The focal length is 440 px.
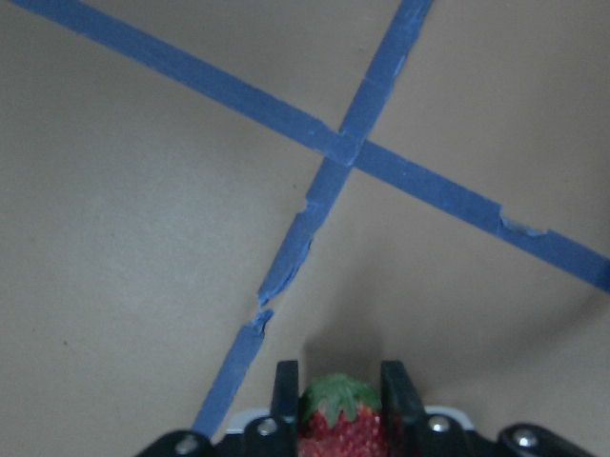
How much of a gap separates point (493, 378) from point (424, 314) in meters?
0.033

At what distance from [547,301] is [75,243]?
0.169 meters

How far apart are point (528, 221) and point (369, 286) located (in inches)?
2.21

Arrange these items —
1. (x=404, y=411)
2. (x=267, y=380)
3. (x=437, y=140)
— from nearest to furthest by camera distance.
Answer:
(x=404, y=411), (x=437, y=140), (x=267, y=380)

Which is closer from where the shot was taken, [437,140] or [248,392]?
[437,140]

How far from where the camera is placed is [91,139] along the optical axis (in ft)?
0.516

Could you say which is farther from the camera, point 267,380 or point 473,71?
point 267,380

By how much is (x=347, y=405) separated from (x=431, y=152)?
84mm

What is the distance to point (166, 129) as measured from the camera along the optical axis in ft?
0.503

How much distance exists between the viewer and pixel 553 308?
5.82 inches

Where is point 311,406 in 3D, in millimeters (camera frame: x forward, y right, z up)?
(137, 2, -55)

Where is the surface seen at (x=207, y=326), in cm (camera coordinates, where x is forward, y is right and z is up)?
(16.5, -3.7, -3.6)

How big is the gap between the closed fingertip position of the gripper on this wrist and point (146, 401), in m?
0.077

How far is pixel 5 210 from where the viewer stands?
0.167 metres

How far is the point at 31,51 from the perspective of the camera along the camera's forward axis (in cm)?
15.5

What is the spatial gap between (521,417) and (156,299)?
13.8cm

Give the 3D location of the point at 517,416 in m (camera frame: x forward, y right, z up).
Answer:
(0.156, 0.075, -0.066)

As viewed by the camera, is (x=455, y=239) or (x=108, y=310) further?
(x=108, y=310)

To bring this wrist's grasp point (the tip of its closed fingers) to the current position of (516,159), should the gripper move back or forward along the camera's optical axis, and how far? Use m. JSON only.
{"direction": "back", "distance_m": 0.020}

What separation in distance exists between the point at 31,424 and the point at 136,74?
0.149 metres

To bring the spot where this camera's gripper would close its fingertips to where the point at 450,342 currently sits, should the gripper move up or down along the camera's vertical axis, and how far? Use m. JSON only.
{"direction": "up", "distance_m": 0.019}

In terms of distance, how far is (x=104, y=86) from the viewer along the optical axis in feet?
0.503

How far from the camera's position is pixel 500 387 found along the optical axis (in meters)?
0.155

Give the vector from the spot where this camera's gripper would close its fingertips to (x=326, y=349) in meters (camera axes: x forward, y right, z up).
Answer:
(0.000, -0.005, 0.014)

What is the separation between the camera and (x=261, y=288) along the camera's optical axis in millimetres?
159

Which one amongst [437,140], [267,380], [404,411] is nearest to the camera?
[404,411]

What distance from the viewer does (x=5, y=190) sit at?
16.5 centimetres
